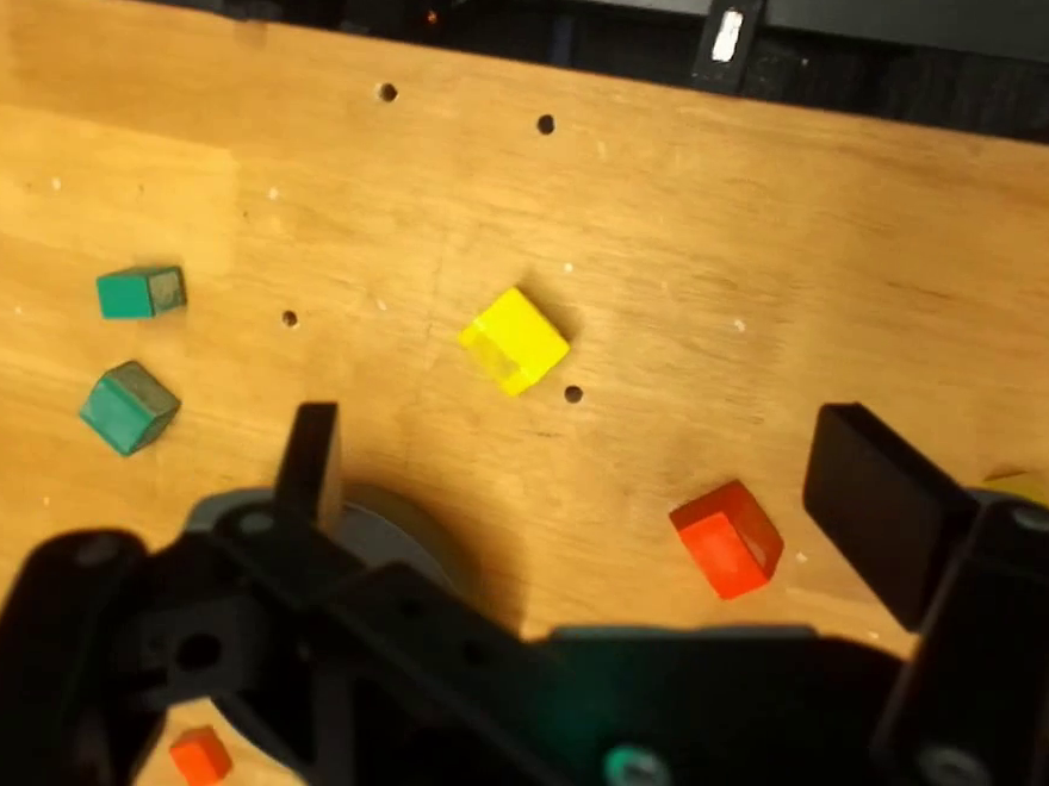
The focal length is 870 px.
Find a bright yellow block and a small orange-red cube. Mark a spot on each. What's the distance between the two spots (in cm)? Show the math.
Bright yellow block: at (515, 343), depth ~ 40.3 cm
Small orange-red cube: at (727, 534), depth ~ 39.8 cm
Gap in the image plane ~ 12.9 cm
Depth gap = 40.3 - 39.8 = 0.5 cm
Total distance = sqrt(gap in the image plane**2 + depth gap**2) = sqrt(12.9**2 + 0.5**2) = 12.9 cm
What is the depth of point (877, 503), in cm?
13.8
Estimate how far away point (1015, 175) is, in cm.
35.3
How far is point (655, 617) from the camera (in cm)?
45.8
